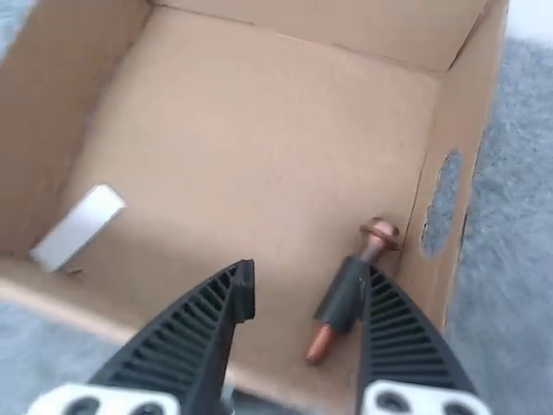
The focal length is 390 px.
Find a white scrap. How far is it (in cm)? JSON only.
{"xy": [79, 226], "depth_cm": 20.5}
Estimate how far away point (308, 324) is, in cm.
19.1
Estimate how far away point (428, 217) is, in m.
0.205
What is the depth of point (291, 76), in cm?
22.6
